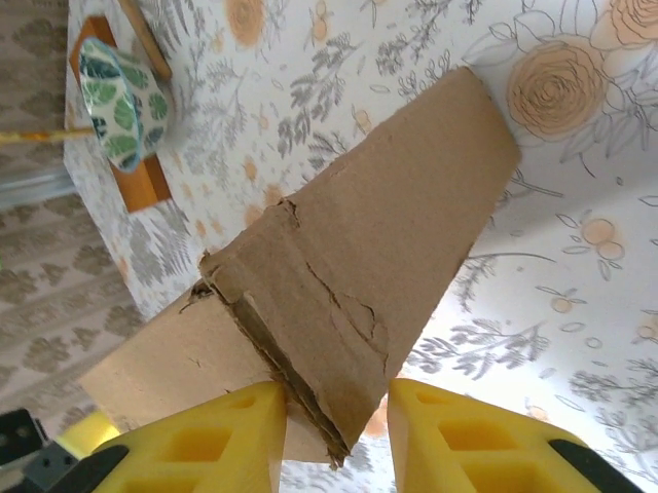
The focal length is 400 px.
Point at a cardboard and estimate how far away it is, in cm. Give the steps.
Position in the image: (319, 300)
Edge pixels: (262, 215), (405, 358)
Span in pixels = √((405 − 262)² + (358 − 215)²) = 202 px
Physical span ≈ 5.2 cm
Distance from the camera = focal length × physical span / span in pixels = 400 × 5.2 / 202 = 10.3 cm
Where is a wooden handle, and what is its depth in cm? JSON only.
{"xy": [145, 38], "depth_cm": 37.3}
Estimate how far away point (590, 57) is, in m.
0.158
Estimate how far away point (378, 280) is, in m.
0.107
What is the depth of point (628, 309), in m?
0.178
